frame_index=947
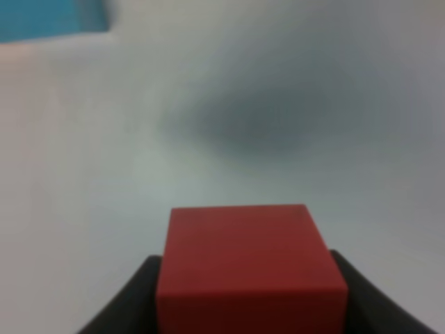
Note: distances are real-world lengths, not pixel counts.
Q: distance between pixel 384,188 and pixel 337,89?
It's about 5.8 centimetres.
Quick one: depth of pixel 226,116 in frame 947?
Pixel 226,116 in frame 947 sits about 21.6 centimetres away.
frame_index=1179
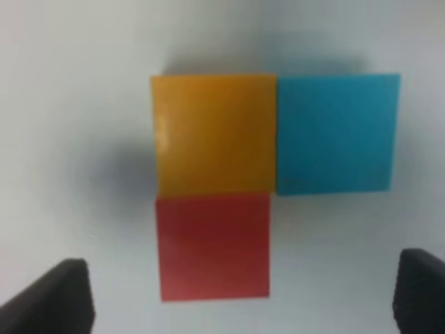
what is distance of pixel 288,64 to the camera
It's 15.9 centimetres away.
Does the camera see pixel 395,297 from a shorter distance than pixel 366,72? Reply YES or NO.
YES.
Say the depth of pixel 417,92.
Approximately 16.4 centimetres.
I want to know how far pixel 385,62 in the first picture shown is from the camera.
Estimated at 20.6 centimetres.
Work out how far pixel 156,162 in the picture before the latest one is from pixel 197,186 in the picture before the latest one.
roughly 2.5 centimetres
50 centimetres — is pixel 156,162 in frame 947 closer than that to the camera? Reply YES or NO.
YES.
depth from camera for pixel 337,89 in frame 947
It's 21.0 centimetres away.
